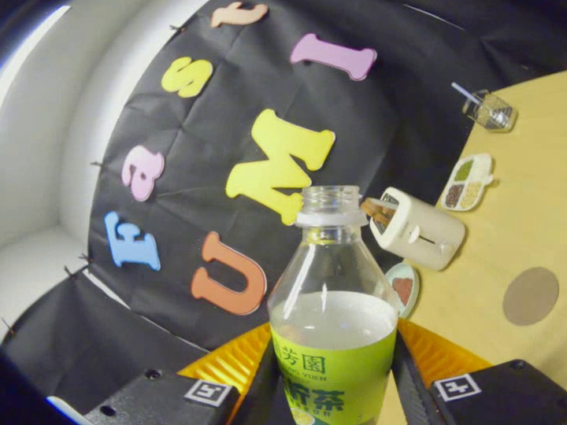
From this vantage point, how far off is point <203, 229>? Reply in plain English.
It's roughly 84.9 centimetres from the lens.
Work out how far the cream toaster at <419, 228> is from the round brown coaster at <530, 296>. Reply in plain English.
Close to 25.7 centimetres.
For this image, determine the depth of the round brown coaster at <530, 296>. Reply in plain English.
20.3 centimetres, roughly.
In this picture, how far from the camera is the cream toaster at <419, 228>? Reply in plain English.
Looks like 42.3 centimetres.
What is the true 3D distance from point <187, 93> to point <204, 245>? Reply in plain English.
64.5 centimetres or so.
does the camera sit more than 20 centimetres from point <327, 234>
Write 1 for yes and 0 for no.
0
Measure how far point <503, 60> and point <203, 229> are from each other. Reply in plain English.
My estimate is 133.8 centimetres.
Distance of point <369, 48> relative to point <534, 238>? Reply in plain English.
~77.6 centimetres
